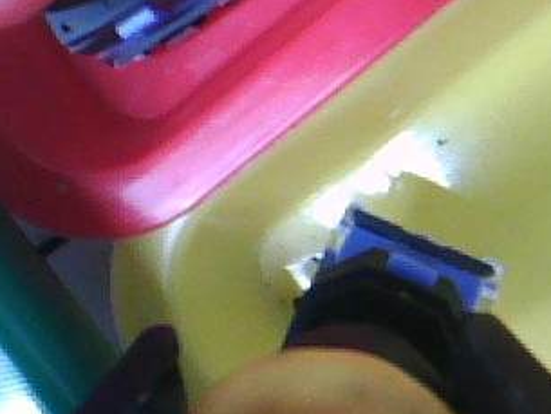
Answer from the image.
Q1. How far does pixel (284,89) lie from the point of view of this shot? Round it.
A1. 17 cm

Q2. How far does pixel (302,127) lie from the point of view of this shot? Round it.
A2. 18 cm

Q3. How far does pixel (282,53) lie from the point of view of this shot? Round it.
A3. 17 cm

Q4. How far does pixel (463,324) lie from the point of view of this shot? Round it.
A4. 11 cm

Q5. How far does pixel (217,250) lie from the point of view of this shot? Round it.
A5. 19 cm

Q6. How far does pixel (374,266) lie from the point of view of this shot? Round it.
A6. 13 cm

